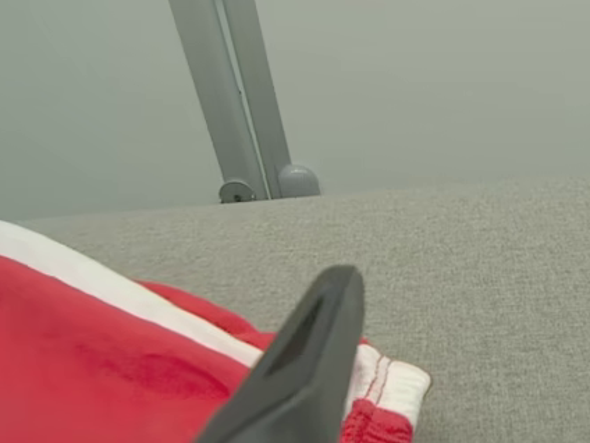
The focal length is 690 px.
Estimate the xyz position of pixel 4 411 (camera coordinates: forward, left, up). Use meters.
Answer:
(0.249, 0.091, -0.062)

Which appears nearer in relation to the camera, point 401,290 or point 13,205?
point 401,290

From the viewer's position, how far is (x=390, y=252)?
33.7cm

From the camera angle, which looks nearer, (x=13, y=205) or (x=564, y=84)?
(x=564, y=84)

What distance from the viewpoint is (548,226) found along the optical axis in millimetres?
333

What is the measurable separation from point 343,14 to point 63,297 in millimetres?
451

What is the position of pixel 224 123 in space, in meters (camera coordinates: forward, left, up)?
(0.727, 0.066, 0.098)

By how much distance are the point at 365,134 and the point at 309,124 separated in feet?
0.186

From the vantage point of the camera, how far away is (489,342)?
0.261 m

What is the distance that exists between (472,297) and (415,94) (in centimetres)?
42.3

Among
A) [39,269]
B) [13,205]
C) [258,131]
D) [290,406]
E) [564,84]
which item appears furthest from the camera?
[13,205]

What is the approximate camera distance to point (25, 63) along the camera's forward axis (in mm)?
727

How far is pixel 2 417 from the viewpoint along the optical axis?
246 millimetres

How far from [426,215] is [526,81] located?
34.6cm

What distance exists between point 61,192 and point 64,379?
566mm

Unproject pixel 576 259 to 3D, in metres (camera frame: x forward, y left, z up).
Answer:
(0.301, -0.130, -0.018)

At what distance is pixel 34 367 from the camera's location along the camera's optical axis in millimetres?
271

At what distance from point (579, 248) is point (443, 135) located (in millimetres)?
401

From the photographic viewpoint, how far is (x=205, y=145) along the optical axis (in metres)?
0.739

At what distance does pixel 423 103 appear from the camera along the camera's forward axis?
682mm

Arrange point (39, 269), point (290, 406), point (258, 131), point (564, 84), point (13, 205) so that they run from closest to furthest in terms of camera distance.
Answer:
point (290, 406), point (39, 269), point (564, 84), point (258, 131), point (13, 205)

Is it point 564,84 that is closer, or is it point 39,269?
point 39,269

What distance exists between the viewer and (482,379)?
0.805 ft
